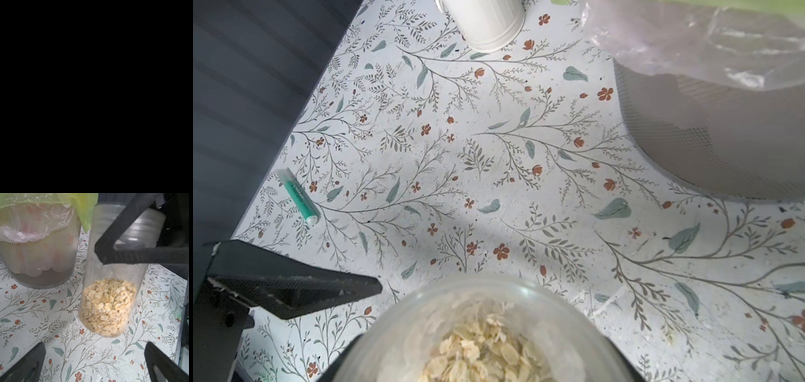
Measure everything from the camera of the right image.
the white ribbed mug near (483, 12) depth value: 37.1 centimetres
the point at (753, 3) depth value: 9.5 centimetres
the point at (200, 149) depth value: 48.6 centimetres
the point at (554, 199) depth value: 33.9 centimetres
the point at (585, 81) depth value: 36.8 centimetres
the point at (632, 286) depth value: 29.0 centimetres
